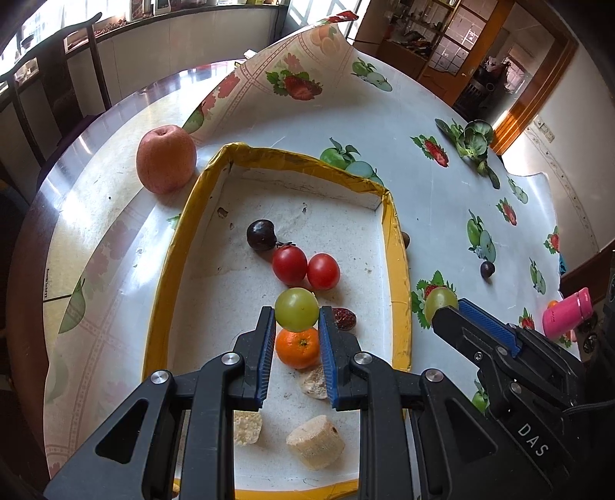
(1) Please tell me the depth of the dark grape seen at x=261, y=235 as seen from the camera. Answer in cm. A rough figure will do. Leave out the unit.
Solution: 20
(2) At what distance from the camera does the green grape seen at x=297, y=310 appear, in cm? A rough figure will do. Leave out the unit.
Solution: 11
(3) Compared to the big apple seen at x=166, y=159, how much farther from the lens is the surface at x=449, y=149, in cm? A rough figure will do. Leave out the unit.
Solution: 17
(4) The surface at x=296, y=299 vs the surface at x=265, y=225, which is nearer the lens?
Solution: surface at x=296, y=299
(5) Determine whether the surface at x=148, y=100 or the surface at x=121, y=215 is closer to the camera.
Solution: surface at x=121, y=215
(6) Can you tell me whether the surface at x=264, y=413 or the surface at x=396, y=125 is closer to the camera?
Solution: surface at x=264, y=413
